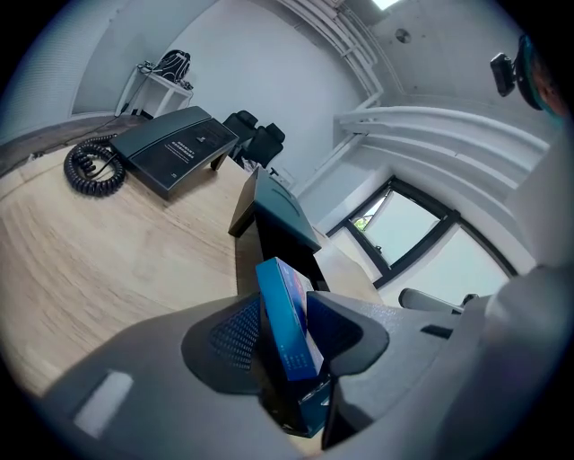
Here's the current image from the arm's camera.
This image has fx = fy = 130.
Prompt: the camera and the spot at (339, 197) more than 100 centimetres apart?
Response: yes

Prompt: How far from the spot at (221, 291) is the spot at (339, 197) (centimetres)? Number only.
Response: 178.1

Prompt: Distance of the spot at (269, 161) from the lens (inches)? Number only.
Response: 80.9

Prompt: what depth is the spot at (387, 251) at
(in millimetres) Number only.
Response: 1414

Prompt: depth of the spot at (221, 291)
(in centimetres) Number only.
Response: 13.2

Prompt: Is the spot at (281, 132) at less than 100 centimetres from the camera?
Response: no

